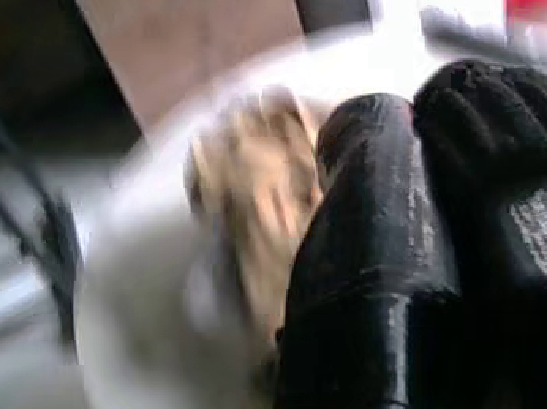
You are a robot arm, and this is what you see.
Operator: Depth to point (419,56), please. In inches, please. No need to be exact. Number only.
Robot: 26
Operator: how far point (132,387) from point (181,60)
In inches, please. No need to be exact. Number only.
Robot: 37
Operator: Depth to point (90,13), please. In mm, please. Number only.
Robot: 1179
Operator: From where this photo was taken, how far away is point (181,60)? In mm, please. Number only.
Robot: 1303
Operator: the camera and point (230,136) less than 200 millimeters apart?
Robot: No.
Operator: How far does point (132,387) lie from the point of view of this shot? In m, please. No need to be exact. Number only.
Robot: 0.47
